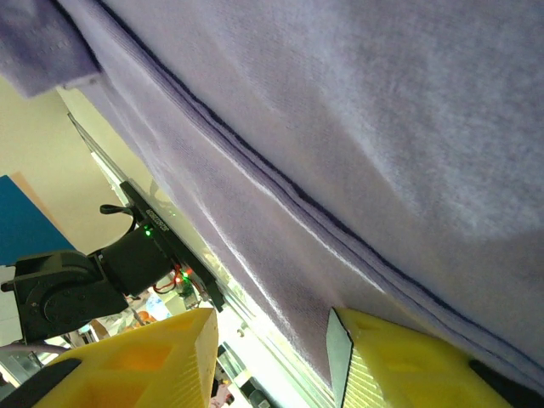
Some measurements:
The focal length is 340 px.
To be in line with the lavender cloth located at <308, 91>, the fingertips should slide 0.5 centimeters to the right.
